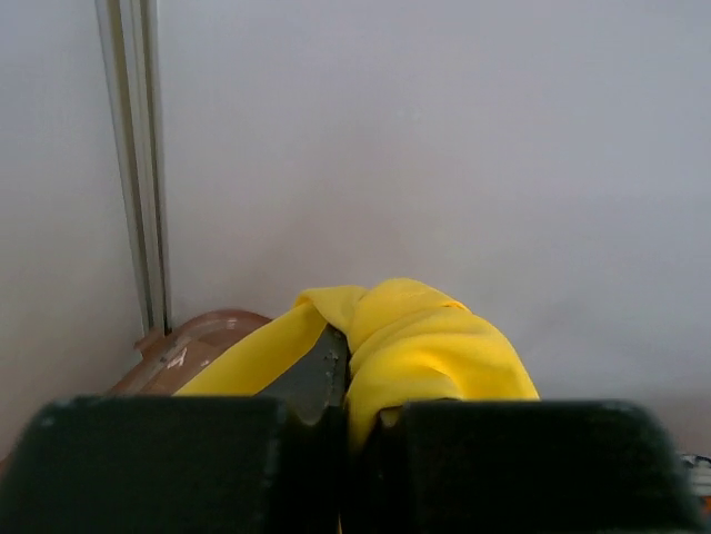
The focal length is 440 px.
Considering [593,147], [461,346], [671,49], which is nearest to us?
[461,346]

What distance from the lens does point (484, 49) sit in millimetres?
288

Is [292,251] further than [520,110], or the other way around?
[292,251]

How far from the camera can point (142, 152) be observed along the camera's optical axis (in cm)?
40.8

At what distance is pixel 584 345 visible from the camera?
1.488ft

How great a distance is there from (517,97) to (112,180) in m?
0.372

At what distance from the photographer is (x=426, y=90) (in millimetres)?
316

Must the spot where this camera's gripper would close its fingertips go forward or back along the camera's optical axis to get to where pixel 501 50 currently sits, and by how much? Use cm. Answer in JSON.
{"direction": "forward", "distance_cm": 13.6}

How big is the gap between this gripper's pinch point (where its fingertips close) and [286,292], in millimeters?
384

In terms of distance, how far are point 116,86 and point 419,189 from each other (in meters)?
0.267

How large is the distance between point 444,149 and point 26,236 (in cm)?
33.9

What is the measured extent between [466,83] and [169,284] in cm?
45.2

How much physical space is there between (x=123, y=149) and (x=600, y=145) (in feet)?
1.332

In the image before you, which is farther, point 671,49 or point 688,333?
point 688,333

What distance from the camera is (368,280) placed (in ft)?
1.550

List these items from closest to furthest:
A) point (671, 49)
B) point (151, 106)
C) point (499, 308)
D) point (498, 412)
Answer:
1. point (498, 412)
2. point (671, 49)
3. point (151, 106)
4. point (499, 308)

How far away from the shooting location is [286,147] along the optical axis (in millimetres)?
380

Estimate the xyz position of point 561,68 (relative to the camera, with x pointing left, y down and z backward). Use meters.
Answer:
(-0.138, -0.134, -0.283)

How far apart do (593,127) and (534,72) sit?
2.31 inches

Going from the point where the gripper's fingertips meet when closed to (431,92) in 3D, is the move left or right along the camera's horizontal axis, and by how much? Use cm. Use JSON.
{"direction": "right", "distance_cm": 5.8}

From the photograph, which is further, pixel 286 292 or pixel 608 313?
pixel 286 292

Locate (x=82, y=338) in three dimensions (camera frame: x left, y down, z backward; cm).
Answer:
(30.0, 7.6, -47.1)

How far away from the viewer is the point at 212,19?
31.8 cm

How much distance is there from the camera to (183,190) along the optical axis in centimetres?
45.0

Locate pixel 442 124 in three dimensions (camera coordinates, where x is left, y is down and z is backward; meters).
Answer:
(-0.067, -0.112, -0.329)

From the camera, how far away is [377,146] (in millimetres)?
357

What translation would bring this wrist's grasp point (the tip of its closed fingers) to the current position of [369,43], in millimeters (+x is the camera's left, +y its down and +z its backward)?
(-12, -178, -154)
